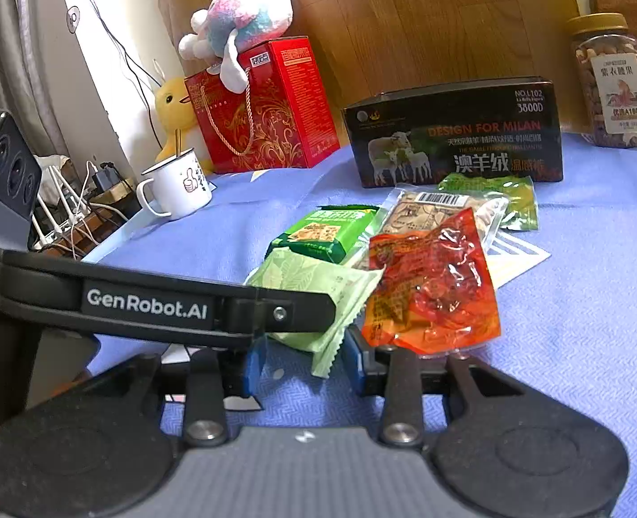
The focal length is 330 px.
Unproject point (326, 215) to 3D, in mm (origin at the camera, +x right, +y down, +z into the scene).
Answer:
(6, -34, 262)

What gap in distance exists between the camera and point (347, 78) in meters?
0.48

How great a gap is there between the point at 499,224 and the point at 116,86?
0.84m

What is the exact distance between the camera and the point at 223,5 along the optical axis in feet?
1.14

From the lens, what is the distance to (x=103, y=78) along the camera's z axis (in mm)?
587

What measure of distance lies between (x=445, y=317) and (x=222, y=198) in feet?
1.27

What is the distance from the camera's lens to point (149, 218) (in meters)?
0.52

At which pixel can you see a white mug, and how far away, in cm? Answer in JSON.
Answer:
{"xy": [178, 185], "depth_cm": 43.5}

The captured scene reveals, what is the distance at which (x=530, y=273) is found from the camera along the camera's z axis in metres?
0.16

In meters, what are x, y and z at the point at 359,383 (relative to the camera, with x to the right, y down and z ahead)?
(0.013, 0.039, 0.099)

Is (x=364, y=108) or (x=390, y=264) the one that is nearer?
(x=390, y=264)

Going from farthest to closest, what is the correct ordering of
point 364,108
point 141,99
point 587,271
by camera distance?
point 141,99
point 364,108
point 587,271

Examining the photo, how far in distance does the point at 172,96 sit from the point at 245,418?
57.6 centimetres

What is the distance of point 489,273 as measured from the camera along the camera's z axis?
0.15 m

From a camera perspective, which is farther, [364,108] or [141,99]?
[141,99]

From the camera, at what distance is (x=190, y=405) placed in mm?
65

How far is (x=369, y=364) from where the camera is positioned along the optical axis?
0.327 ft

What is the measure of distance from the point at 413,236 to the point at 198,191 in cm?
36.1
